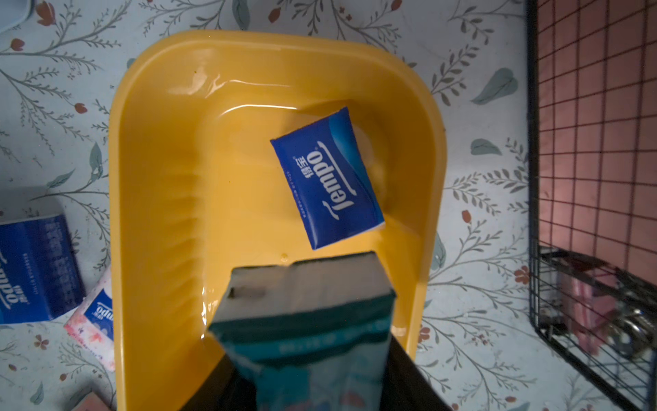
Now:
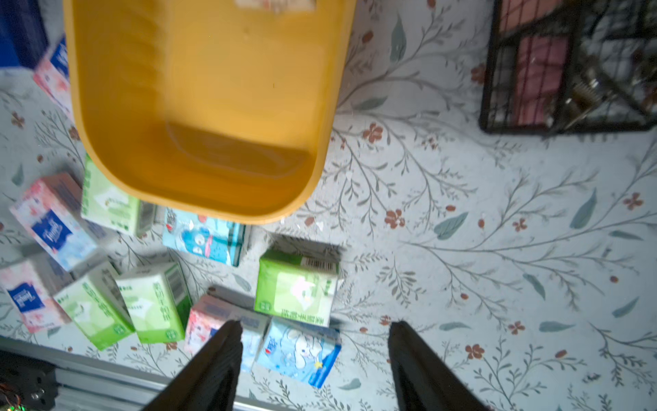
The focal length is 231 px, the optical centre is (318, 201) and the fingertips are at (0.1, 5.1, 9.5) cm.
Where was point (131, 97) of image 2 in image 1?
[172, 347]
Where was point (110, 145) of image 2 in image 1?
out of view
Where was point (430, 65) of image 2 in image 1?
[472, 270]
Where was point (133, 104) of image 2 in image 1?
[174, 351]
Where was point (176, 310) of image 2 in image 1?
out of view
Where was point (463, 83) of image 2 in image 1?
[508, 283]
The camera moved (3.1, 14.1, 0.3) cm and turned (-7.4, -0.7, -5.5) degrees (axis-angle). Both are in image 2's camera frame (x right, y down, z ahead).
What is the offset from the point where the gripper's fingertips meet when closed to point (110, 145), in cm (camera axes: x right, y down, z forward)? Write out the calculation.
In image 1: out of view, so can't triangulate
Estimated depth ≈ 16.3 cm
Right of the camera ≈ -14.7 cm
Down from the camera ≈ -3.7 cm
Offset = (right, down, depth) - fingertips = (-14.7, -3.7, 16.3) - (0.1, 5.1, 9.5) = (-14.8, -8.8, 6.8) cm
Between the fingers? no
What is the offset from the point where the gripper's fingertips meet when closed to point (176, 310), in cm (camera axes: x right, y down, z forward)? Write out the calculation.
In image 1: out of view, so can't triangulate
Estimated depth ≈ 23.5 cm
Right of the camera ≈ -14.5 cm
Down from the camera ≈ 10.4 cm
Offset = (right, down, depth) - fingertips = (-14.5, 10.4, 23.5) - (0.1, 5.1, 9.5) = (-14.6, 5.3, 14.0) cm
Between the fingers? no
